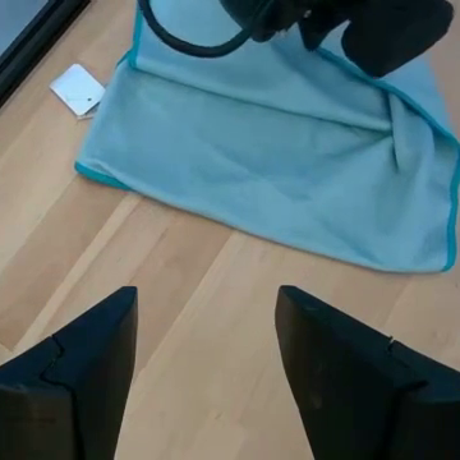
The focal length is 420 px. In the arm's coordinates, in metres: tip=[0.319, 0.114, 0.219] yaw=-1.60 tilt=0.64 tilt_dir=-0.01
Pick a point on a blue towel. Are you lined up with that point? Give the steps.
Blue towel: at (291, 147)
Spot straight below the gripper: (190, 341)
Error right in the image ≈ 0.090 m
Error up in the image ≈ 0.161 m
Image right, in the arm's axes = (cos(yaw), sin(yaw)) = (cos(-1.60), sin(-1.60)) = (-0.029, -1.000)
Image up, in the arm's axes = (-sin(yaw), cos(yaw)) = (1.000, -0.029)
Move = error right * image right + error up * image up = 0.090 * (-0.029, -1.000) + 0.161 * (1.000, -0.029) = (0.158, -0.095) m
Goal = tip + move = (0.319, 0.114) + (0.158, -0.095) = (0.477, 0.019) m
Distance to move = sqrt(0.158^2 + (-0.095)^2) = 0.184 m
Lined up (within 0.02 m)? 0.184 >= 0.02, so no
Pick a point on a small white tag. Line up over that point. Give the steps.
Small white tag: at (76, 87)
Spot straight below the gripper: (190, 341)
Error right in the image ≈ -0.102 m
Error up in the image ≈ 0.224 m
Image right, in the arm's axes = (cos(yaw), sin(yaw)) = (cos(-1.60), sin(-1.60)) = (-0.029, -1.000)
Image up, in the arm's axes = (-sin(yaw), cos(yaw)) = (1.000, -0.029)
Move = error right * image right + error up * image up = -0.102 * (-0.029, -1.000) + 0.224 * (1.000, -0.029) = (0.227, 0.096) m
Goal = tip + move = (0.319, 0.114) + (0.227, 0.096) = (0.546, 0.210) m
Distance to move = sqrt(0.227^2 + 0.096^2) = 0.246 m
Lined up before the move (within 0.02 m)? 0.246 >= 0.02, so no
